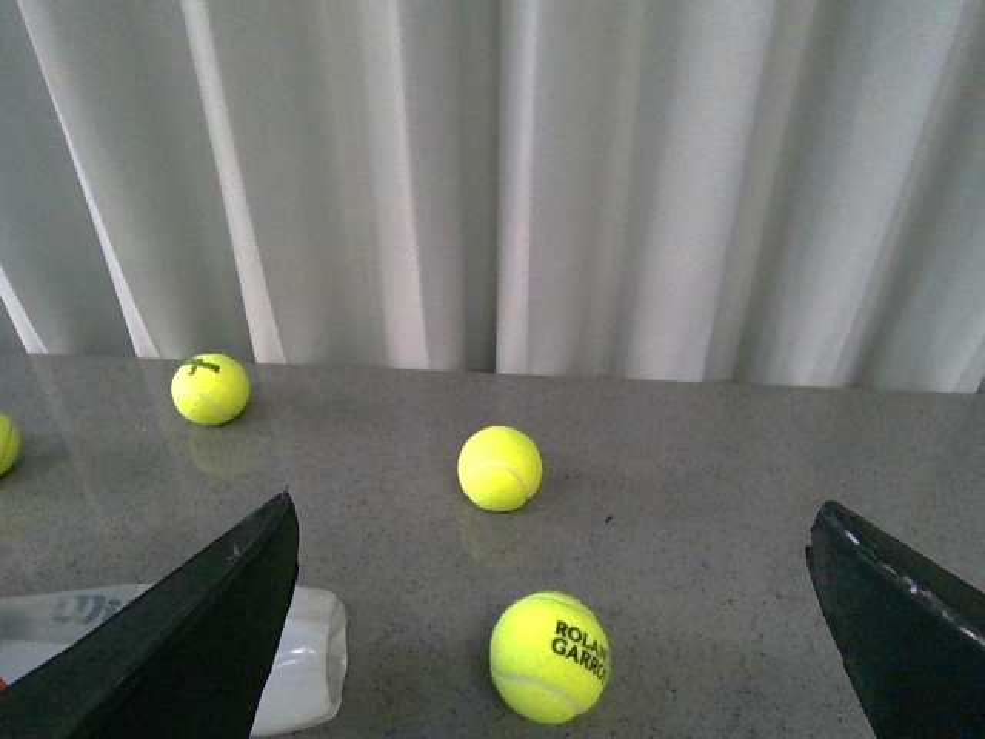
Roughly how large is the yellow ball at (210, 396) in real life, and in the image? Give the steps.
Actual span ~ 6.7 cm
Edge pixels: (210, 354), (210, 425)
Apparent span = 425 - 354 = 71 px
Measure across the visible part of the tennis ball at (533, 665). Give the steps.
Actual span ~ 6.5 cm
Edge pixels: (496, 687), (600, 628)
Apparent span = sqrt((600 - 496)**2 + (687 - 628)**2) = 120 px
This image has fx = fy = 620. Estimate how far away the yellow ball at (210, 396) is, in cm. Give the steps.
Depth = focal length * actual span / apparent span = 620 * 6.7 / 71 = 58.5 cm
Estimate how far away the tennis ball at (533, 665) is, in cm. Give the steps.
Depth = focal length * actual span / apparent span = 620 * 6.5 / 120 = 33.6 cm
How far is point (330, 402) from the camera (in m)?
0.64
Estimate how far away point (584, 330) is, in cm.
68.1
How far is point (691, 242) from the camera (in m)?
0.61
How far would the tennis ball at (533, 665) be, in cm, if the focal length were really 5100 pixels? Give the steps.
Depth = focal length * actual span / apparent span = 5100 * 6.5 / 120 = 276.2 cm
